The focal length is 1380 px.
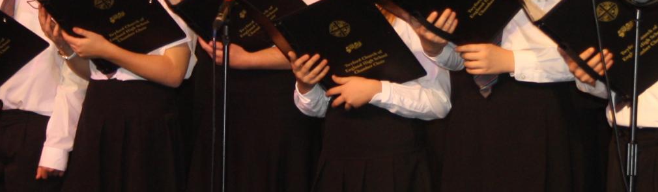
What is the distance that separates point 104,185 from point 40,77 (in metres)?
0.41

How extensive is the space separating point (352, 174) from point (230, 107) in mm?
481

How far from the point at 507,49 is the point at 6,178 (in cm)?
157

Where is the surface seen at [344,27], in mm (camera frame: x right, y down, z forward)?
(39, -173, 3488)

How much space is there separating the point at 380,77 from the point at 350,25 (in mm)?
206

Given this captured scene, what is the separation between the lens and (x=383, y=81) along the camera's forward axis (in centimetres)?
364

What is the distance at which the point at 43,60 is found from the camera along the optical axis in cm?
417

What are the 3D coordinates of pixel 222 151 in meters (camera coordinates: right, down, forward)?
(-0.28, 0.15, 3.70)

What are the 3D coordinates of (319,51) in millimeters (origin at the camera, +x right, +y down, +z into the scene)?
(-24, -115, 3551)

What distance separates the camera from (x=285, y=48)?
143 inches

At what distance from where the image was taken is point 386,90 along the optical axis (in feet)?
11.9

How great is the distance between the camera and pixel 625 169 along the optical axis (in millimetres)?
3069

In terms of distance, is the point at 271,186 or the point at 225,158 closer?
the point at 225,158

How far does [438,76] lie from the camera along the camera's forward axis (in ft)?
12.2

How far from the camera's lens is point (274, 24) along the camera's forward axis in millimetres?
3541

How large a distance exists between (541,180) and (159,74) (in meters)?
1.13

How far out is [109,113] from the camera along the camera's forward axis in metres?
4.01

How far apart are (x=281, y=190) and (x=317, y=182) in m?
0.21

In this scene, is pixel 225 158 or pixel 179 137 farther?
pixel 179 137

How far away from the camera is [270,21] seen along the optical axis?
3.60m
